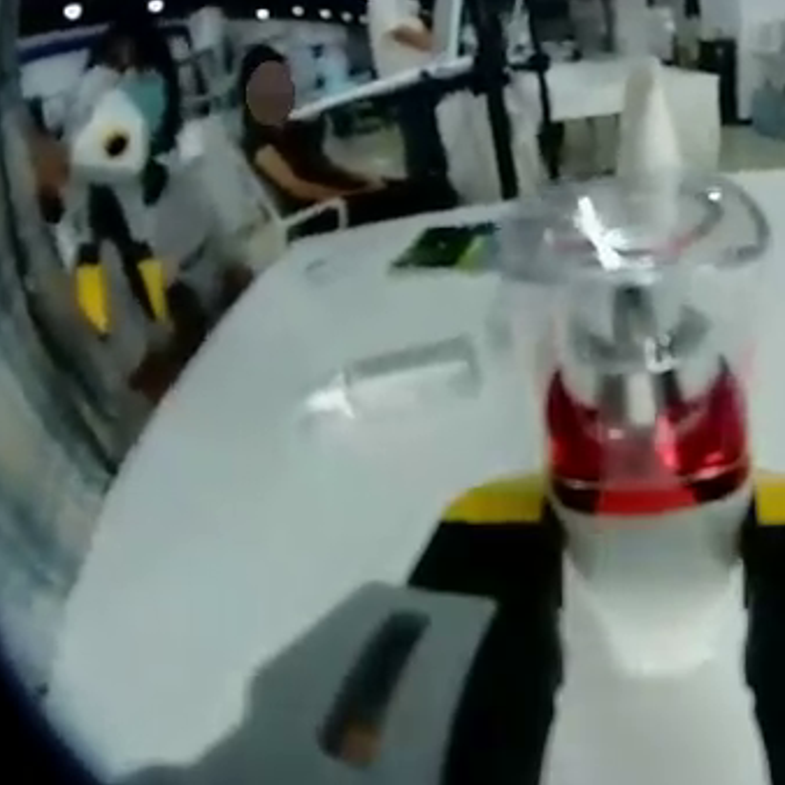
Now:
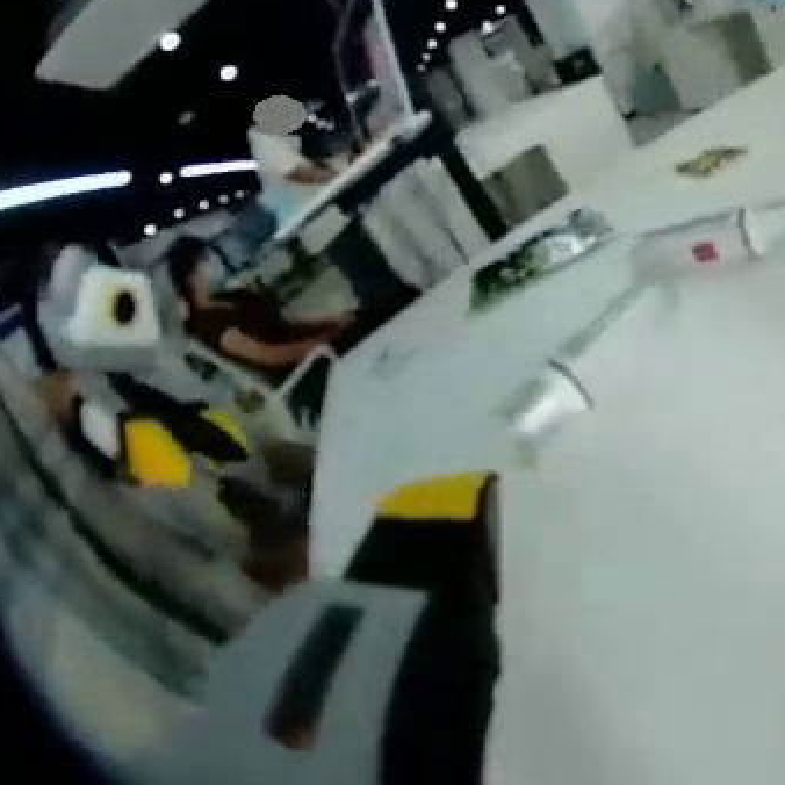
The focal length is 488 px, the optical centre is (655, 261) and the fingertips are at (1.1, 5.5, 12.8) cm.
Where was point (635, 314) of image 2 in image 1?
[431, 370]
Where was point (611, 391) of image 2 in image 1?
[385, 417]
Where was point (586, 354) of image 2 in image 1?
[374, 379]
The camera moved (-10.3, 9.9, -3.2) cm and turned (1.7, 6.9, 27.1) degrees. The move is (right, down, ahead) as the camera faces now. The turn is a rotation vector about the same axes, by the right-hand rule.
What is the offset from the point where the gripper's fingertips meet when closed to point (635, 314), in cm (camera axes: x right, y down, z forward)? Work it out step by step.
Same point in image 1: (431, 370)
Lens distortion: too large to triangulate
Depth ≈ 26.8 cm
Right of the camera = (x - centre x) × depth / focal length = (635 - 655) × 26.8 / 488 = -1.1 cm
Down from the camera = (y - centre y) × depth / focal length = (314 - 261) × 26.8 / 488 = 2.9 cm
Offset = (right, down, depth) - fingertips = (-1.1, 2.9, 26.8) - (1.1, 5.5, 12.8) = (-2.2, -2.6, 14.0) cm
If I closed now, would that point be between the fingertips? no
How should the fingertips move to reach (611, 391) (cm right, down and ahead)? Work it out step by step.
Same point in image 1: (385, 417)
Lens distortion: too large to triangulate
Depth ≈ 25.8 cm
Right of the camera ≈ -2.4 cm
Down from the camera ≈ 7.1 cm
Offset = (right, down, depth) - fingertips = (-2.4, 7.1, 25.8) - (1.1, 5.5, 12.8) = (-3.5, 1.6, 13.0) cm
If I closed now, would that point be between the fingertips? no
